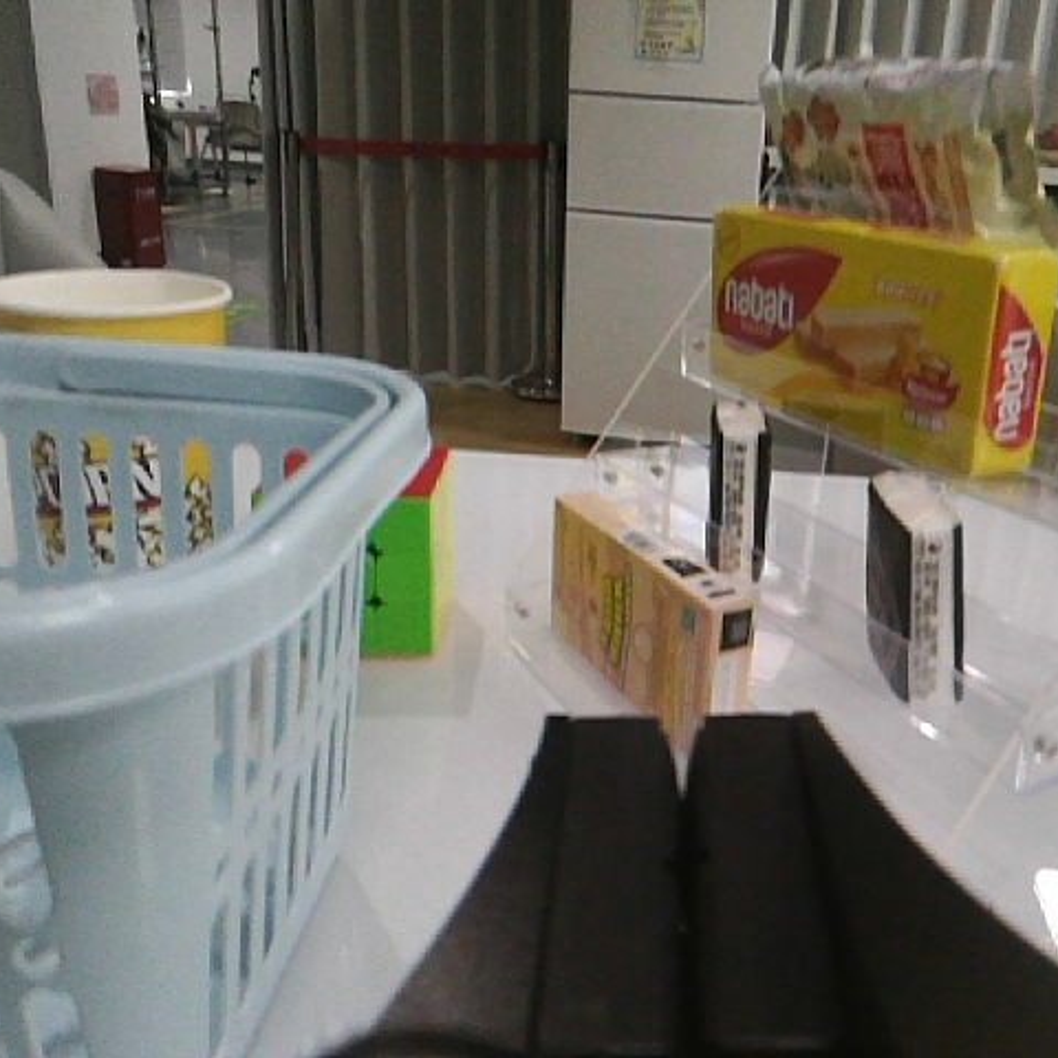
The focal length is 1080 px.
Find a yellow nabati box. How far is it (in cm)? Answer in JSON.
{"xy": [898, 336], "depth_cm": 47.0}
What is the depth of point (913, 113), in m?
0.48
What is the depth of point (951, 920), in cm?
7.8
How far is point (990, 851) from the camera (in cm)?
45.9
